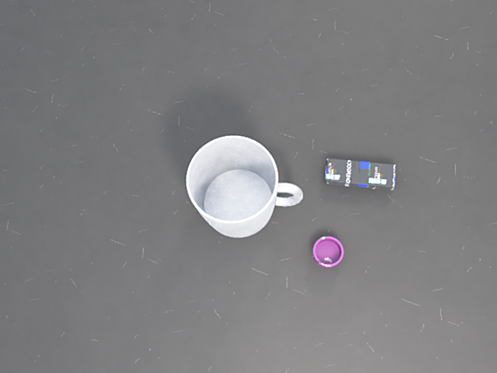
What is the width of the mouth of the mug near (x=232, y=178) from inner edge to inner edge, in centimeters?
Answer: 9.2
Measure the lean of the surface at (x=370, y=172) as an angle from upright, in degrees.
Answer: 90
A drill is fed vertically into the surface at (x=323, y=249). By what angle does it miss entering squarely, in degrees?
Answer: 0
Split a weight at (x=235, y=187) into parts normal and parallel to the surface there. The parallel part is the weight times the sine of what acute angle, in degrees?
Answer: 0
